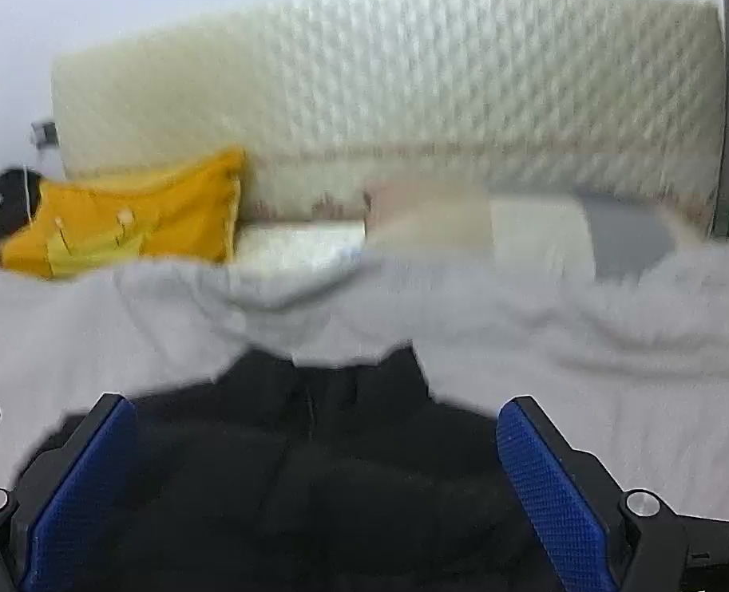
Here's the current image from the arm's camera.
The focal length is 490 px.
Measured from the camera, the farther of point (415, 168) and point (245, 426) is point (415, 168).
The camera is separated from point (624, 133) by 90 centimeters.
Point (577, 187) and point (329, 463) differ in depth, and the closer of them is point (329, 463).
Comparing how far point (427, 248) and point (1, 501) are from the camera, the nearer is point (1, 501).
The distance of point (624, 133) from point (245, 426) is about 94 centimeters.
